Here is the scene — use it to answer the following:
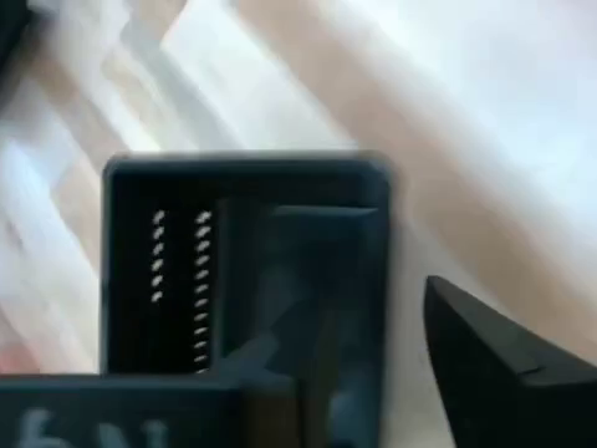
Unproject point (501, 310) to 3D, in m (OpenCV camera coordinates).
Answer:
(0.085, 0.036, 0.160)

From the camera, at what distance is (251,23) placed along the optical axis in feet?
0.723

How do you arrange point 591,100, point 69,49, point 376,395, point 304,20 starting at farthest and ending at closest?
point 69,49
point 304,20
point 376,395
point 591,100

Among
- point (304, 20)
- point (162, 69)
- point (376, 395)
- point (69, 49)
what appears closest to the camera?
point (376, 395)

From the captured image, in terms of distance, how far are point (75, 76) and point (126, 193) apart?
159 millimetres

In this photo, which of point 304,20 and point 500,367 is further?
point 304,20

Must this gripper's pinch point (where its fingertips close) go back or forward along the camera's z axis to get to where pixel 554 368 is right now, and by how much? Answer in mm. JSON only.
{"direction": "back", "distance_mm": 51}

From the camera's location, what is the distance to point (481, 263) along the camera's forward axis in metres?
0.164

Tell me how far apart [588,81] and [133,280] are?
206 millimetres

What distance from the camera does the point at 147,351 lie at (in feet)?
0.626

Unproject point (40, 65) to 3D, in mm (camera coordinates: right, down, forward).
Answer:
(-182, -113, 305)

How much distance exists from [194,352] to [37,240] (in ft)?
0.557

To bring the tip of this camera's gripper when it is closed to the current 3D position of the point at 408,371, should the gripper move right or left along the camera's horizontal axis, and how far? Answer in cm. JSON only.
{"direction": "right", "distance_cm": 2.8}

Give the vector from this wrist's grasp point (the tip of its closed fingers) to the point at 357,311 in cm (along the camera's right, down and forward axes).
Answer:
(0.6, 2.2, 7.8)

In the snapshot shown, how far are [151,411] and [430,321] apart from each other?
0.074 metres

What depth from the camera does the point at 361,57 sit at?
191mm

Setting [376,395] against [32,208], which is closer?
[376,395]

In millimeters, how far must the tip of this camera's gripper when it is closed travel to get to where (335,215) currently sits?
85

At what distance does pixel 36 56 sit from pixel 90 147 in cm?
8.8

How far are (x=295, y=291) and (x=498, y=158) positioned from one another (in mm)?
113

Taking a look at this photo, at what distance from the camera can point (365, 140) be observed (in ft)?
0.621

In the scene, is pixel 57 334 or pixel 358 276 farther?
pixel 57 334

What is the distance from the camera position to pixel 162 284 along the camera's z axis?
195 mm

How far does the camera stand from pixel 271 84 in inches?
8.42

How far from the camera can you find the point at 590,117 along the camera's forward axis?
0.477ft

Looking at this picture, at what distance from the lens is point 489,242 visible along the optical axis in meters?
0.162

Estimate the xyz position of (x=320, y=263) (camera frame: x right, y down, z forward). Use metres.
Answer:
(0.011, 0.019, 0.195)
